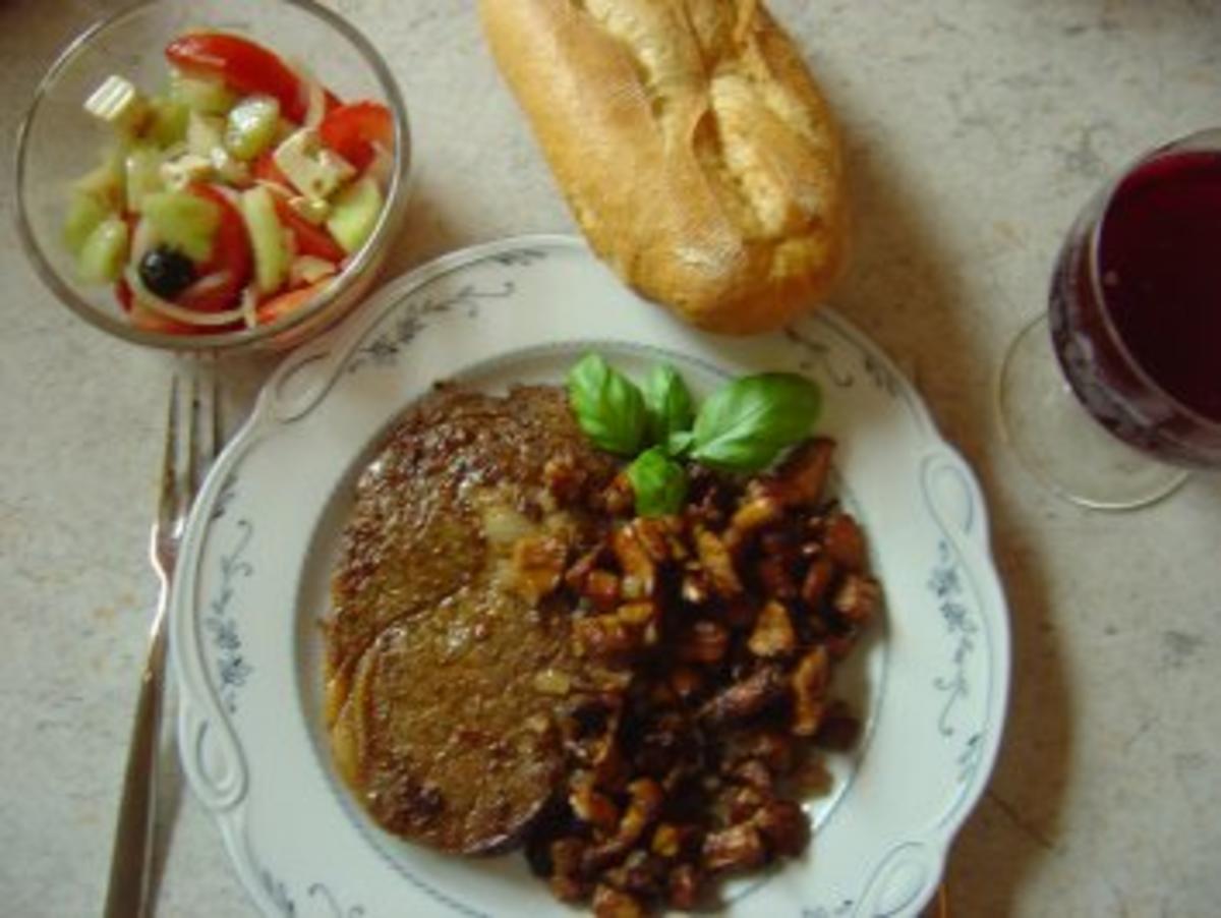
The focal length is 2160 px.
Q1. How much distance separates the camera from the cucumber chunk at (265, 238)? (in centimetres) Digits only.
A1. 66.4

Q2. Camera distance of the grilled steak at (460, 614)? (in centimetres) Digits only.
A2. 66.0

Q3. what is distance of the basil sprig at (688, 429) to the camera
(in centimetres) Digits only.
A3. 66.3

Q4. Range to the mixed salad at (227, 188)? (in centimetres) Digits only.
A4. 67.0

